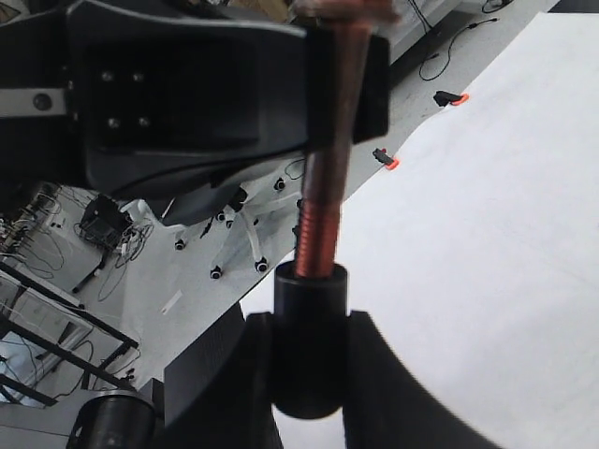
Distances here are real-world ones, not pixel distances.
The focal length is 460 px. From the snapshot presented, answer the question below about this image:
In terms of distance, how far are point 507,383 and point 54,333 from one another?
278.7cm

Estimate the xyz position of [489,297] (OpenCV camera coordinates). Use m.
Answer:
(0.159, 0.082, 0.406)

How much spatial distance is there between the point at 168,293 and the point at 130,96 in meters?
2.293

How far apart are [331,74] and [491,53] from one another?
6.122ft

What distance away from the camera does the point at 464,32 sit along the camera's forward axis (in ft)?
6.511

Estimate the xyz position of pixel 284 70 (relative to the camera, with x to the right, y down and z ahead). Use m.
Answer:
(-0.005, -0.027, 0.091)

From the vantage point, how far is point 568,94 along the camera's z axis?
501mm

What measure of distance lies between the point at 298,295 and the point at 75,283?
327.6cm

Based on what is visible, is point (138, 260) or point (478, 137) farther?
point (138, 260)

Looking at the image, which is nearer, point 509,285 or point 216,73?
point 216,73

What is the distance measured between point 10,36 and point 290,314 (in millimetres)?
94

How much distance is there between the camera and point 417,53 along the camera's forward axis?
2.155m

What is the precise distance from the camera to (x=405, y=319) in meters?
0.449

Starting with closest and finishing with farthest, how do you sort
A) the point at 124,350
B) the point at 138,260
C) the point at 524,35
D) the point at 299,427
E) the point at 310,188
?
the point at 310,188, the point at 299,427, the point at 524,35, the point at 124,350, the point at 138,260

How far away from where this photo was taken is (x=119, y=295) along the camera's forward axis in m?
2.636

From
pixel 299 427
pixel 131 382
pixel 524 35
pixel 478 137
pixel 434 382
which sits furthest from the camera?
pixel 131 382

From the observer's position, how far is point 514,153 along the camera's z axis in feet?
1.631

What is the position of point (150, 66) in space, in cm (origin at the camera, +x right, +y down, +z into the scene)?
(-3.4, -3.0, 10.0)

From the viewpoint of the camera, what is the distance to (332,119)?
92 millimetres

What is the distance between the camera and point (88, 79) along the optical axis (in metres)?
0.104

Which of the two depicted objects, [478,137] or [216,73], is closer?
[216,73]

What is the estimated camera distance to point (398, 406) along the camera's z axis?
0.075 meters

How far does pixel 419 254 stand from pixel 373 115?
0.410 meters
